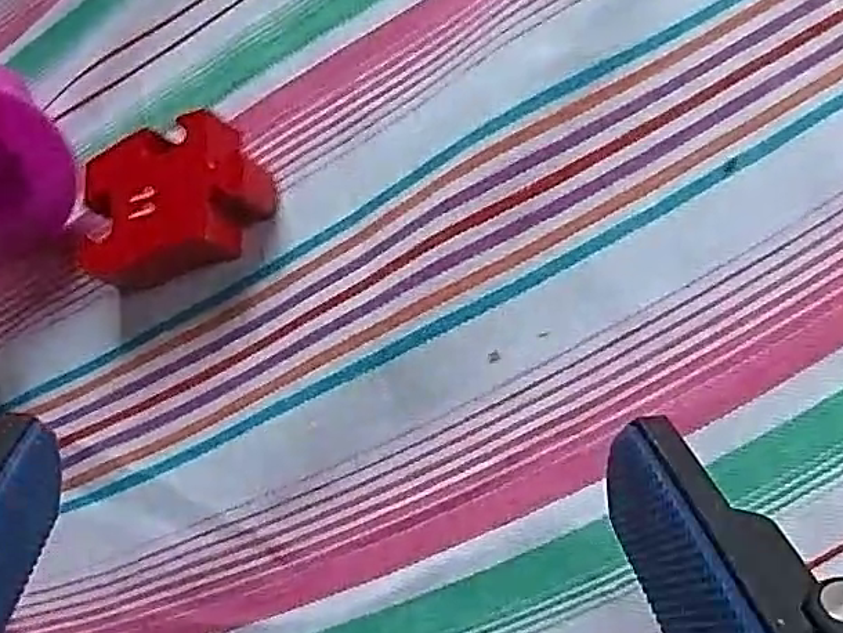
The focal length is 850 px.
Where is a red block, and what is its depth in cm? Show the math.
Position in the image: (180, 202)
Edges: (142, 128), (191, 271)
Size in the image = sqrt((191 - 142)**2 + (271 - 128)**2) = 151 px
True size ~ 3.5 cm
Depth = focal length * true size / size in the image = 850 * 3.5 / 151 = 19.7 cm
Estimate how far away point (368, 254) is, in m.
0.176
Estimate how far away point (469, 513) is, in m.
0.150
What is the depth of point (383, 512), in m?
0.157
